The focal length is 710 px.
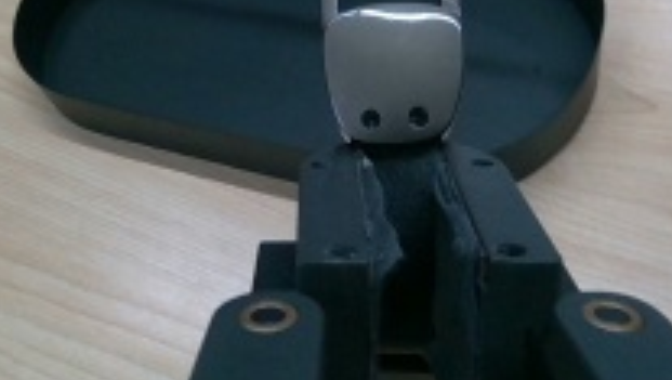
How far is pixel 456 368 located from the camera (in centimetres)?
8.9

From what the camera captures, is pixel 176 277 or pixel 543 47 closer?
pixel 176 277

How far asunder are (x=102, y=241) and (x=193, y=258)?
0.152 ft

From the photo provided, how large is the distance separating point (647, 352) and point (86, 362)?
256mm

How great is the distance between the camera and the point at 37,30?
14.94 inches

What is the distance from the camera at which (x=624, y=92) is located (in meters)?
0.30

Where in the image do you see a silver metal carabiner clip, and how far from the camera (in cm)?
(391, 17), 11.7 cm

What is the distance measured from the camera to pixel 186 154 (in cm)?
32.8

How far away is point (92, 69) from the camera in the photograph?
0.37m

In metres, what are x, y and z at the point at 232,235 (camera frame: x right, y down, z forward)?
(-0.044, 0.019, 0.300)

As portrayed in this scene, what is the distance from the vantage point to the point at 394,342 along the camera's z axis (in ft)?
0.35

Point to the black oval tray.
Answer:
(137,121)

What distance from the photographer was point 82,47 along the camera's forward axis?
385 mm

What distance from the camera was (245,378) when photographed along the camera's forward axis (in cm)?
6.5

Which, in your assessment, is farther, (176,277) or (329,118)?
(329,118)

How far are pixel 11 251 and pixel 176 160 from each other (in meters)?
0.09

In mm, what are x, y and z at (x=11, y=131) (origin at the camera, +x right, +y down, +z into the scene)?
(-168, -30, 363)

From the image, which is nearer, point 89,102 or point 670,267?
point 670,267
